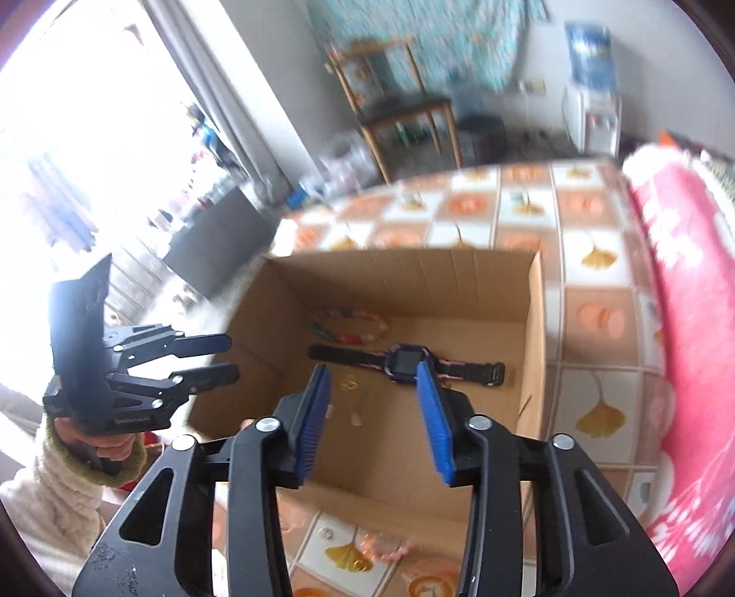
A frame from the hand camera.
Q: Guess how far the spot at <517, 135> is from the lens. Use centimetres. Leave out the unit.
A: 128
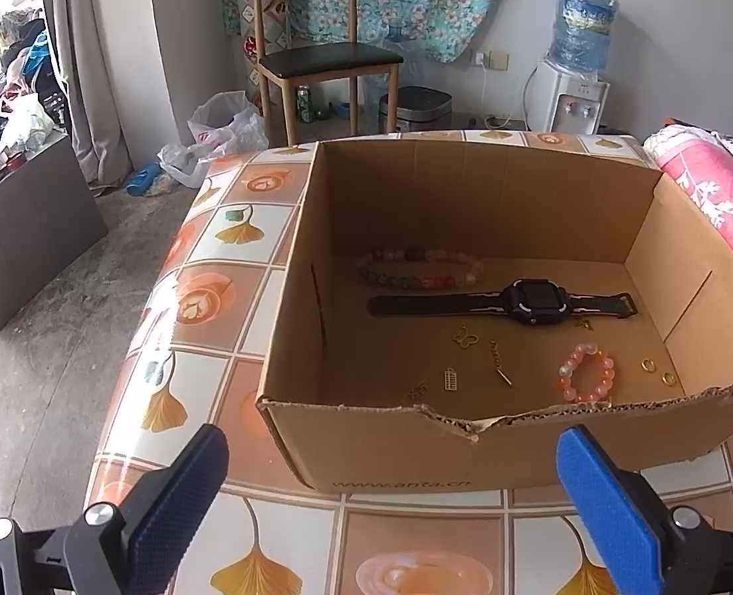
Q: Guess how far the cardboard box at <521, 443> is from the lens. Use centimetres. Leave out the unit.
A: 16
